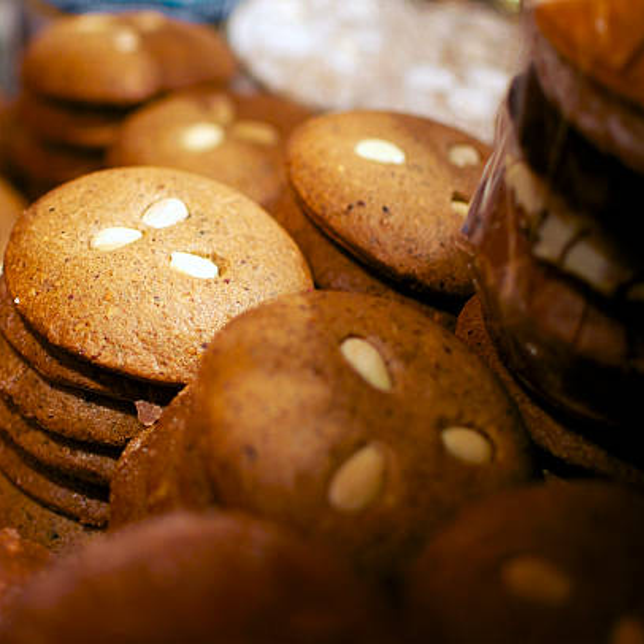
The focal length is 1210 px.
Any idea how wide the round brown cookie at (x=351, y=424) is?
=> Around 8.0 cm.
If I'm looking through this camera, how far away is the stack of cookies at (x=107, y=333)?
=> Around 32.0 cm.
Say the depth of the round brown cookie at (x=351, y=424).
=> Around 28.0 cm.
